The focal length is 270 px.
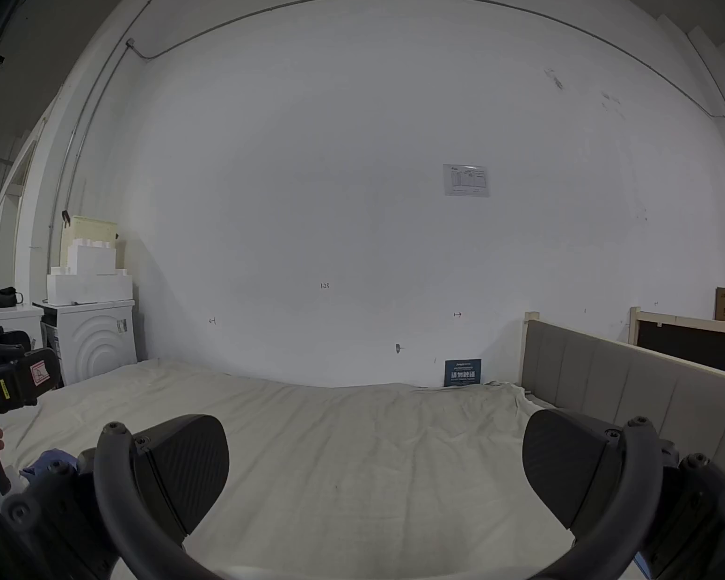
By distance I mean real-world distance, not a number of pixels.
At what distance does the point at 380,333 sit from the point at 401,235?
0.459 meters

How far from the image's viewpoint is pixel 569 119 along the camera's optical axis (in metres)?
1.035

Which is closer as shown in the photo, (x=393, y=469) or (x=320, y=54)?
(x=393, y=469)

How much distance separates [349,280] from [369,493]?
2.909 feet

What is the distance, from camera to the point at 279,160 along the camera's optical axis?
1.244 meters

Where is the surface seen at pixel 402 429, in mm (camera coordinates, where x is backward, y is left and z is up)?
(-770, -121, -445)

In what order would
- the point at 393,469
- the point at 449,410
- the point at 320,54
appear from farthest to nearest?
the point at 320,54, the point at 449,410, the point at 393,469

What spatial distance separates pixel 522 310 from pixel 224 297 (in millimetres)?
1502

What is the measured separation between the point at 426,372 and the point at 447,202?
80.4 centimetres

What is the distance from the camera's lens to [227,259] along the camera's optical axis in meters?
1.285

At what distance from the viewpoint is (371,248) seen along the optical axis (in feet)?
3.939

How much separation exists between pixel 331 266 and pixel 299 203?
357mm

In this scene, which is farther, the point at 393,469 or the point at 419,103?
the point at 419,103

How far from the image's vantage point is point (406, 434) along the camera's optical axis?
29.08 inches

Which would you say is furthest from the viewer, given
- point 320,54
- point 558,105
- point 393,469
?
point 320,54

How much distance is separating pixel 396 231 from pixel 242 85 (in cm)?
140.8

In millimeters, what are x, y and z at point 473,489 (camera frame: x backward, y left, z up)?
(-458, -243, -456)

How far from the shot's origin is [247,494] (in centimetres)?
44.8

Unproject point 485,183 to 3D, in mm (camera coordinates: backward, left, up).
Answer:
(-1128, -590, 516)

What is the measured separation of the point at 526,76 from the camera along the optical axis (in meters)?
1.057

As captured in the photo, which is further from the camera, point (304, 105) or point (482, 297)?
point (304, 105)

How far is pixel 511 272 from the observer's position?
1125 mm

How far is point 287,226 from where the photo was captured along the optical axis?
1244 mm
